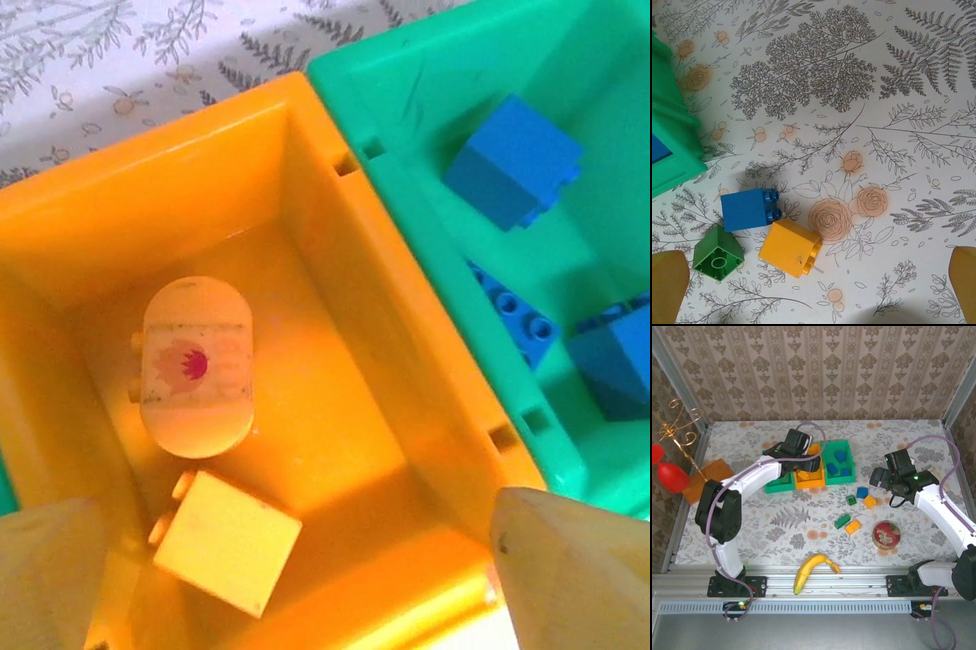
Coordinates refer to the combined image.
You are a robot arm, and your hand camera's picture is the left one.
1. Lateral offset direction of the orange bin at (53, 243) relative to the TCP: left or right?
left
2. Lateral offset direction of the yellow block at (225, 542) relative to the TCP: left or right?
left
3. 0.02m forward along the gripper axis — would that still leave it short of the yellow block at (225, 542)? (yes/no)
yes
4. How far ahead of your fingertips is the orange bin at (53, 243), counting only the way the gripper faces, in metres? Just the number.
0.091
